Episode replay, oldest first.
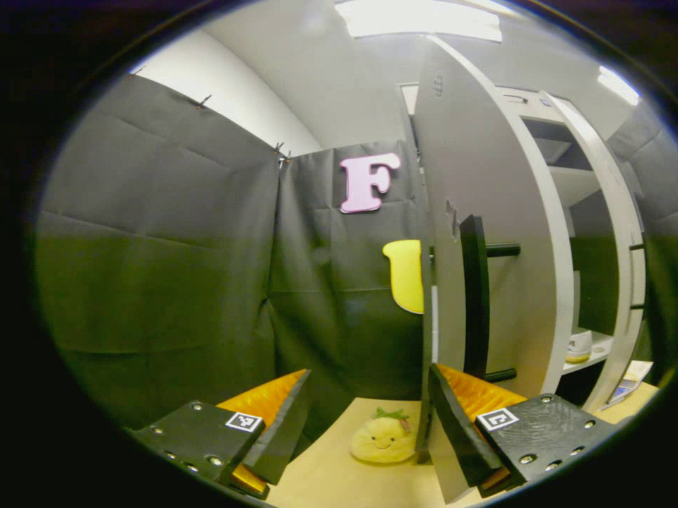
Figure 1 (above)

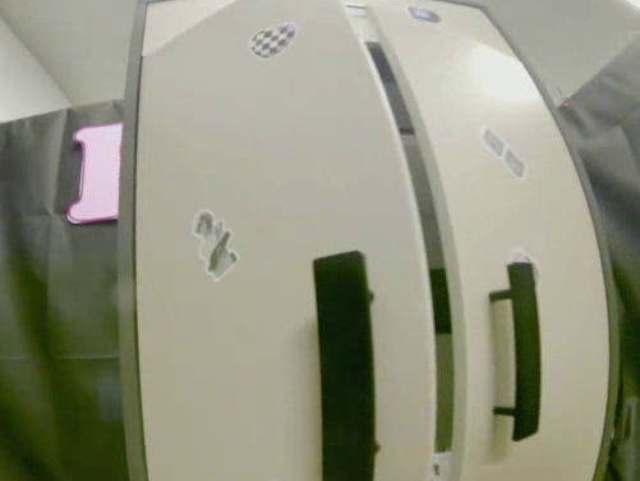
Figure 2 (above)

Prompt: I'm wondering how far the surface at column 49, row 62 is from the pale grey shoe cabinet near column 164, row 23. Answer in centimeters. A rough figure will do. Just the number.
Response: 248

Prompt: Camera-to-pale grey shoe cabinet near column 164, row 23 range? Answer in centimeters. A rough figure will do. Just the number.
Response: 49

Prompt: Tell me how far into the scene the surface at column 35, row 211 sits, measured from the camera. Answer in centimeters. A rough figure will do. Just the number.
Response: 92

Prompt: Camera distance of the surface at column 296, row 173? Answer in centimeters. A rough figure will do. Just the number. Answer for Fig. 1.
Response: 120

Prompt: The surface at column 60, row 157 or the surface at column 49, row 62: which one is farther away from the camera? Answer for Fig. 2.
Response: surface at column 49, row 62

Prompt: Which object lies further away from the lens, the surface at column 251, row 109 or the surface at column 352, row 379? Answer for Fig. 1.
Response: surface at column 251, row 109

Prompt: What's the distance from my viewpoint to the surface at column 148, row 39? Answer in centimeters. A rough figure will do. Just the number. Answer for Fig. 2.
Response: 47

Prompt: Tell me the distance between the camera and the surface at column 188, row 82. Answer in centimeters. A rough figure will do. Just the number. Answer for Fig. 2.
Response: 41

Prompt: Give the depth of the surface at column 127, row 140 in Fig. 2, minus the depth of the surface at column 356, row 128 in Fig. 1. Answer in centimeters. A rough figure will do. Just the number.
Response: -200

